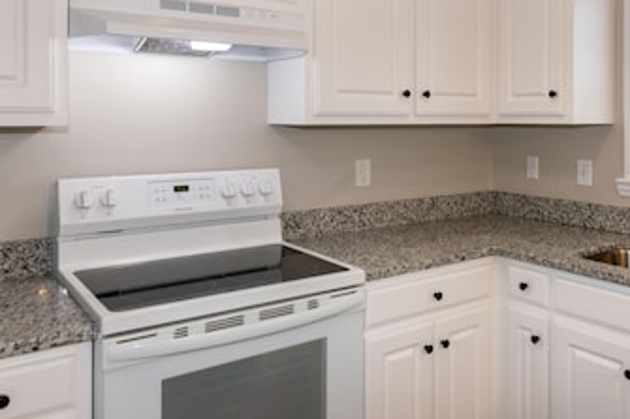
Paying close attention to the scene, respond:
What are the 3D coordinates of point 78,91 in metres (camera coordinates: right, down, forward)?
(-0.77, -0.40, 2.20)

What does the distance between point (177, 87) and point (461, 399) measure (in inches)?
61.3

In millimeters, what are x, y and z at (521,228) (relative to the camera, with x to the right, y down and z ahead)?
(930, 85, 2782)

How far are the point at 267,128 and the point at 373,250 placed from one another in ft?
2.13

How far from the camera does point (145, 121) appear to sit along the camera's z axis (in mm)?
2315

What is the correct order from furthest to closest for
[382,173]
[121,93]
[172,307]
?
[382,173], [121,93], [172,307]

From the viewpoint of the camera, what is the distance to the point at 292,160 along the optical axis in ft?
8.64

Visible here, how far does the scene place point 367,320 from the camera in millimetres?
2135

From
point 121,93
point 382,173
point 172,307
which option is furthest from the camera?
point 382,173

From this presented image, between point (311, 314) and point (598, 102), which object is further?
point (598, 102)

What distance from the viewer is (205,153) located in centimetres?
244

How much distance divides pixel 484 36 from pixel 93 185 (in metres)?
1.70

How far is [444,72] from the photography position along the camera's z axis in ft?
8.54

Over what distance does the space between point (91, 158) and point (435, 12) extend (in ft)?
4.69

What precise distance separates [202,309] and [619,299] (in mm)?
1302

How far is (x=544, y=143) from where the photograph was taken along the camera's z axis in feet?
9.63

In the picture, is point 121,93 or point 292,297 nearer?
point 292,297

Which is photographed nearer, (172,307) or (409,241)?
(172,307)

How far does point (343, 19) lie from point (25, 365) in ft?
4.86

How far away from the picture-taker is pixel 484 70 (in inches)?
107

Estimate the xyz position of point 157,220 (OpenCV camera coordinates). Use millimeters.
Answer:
(-513, 29, 2224)

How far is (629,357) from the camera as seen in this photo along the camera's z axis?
1997 millimetres

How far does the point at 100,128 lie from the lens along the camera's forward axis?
88.3 inches
